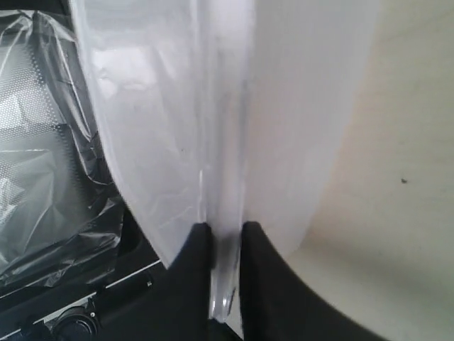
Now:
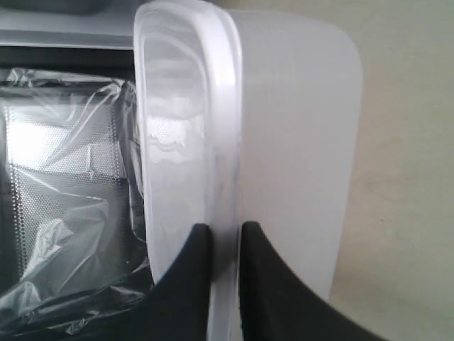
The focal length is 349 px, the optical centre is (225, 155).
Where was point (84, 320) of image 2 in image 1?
[60, 270]
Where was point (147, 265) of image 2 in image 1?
[111, 206]
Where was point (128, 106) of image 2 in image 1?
[46, 41]
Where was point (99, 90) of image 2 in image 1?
[8, 27]
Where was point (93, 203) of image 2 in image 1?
[36, 156]
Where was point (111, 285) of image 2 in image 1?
[80, 232]
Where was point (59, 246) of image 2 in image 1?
[13, 206]
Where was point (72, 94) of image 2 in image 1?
out of view
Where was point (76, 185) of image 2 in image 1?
[13, 140]
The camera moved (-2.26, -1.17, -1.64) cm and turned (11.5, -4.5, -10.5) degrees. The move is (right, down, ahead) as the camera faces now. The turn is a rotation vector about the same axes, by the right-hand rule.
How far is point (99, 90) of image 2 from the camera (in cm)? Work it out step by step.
Same point in image 1: (8, 27)
Lens distortion: small
With the camera's turn undone = (8, 27) rotated by (-11.5, 4.5, 10.5) degrees = (73, 74)
Parallax in x = 73 − 99 = -26 px
Pixels from centre = 73 − 225 = -152 px
Depth = (focal length × move right − pixels from centre × move ahead) ÷ parallax = (349 × (-2.26) − (-152) × (-1.64)) ÷ (-26) = (-788.74 − 249.28) ÷ (-26) = -1038.02 ÷ (-26) = 39.9 cm
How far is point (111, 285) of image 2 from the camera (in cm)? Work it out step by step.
Same point in image 1: (80, 232)
Lens distortion: small
With the camera's turn undone = (80, 232) rotated by (-11.5, 4.5, 10.5) degrees = (85, 279)
Parallax in x = 85 − 111 = -26 px
Pixels from centre = 85 − 225 = -140 px
Depth = (focal length × move right − pixels from centre × move ahead) ÷ parallax = (349 × (-2.26) − (-140) × (-1.64)) ÷ (-26) = (-788.74 − 229.6) ÷ (-26) = -1018.34 ÷ (-26) = 39.2 cm
